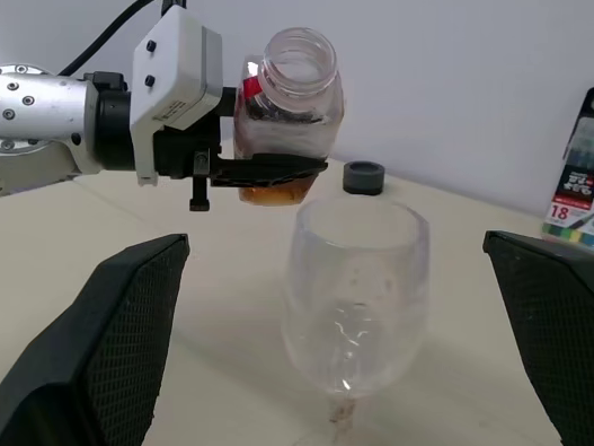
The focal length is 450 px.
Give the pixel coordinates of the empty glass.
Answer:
[355, 291]

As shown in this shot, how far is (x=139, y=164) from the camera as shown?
253mm

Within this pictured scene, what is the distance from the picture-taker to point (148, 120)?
22.6 cm

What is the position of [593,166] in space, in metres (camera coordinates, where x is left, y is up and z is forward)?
(-0.348, 0.066, 0.517)

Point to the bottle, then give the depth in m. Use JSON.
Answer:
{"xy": [282, 103], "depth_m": 0.224}

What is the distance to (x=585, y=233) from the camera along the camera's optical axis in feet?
1.687

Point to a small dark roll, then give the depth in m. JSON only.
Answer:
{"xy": [364, 176], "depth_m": 0.648}

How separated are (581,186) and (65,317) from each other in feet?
1.923

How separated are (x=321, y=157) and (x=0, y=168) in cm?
17.8

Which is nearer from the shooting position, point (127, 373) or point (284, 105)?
point (127, 373)

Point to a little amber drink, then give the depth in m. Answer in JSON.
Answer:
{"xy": [273, 192], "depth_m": 0.280}

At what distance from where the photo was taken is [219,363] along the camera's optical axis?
0.350 metres

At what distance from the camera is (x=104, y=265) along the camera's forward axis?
77 mm

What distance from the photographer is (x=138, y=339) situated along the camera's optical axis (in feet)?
0.237

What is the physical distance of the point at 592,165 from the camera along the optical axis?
1.698 feet

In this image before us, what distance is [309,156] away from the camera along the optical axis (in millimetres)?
258

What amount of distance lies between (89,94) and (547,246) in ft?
0.789

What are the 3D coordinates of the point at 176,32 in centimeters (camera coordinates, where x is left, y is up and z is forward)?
(5.6, 8.9, 20.3)

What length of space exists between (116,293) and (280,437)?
10.54 inches

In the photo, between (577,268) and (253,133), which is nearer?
(577,268)

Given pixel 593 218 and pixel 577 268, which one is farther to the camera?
pixel 593 218
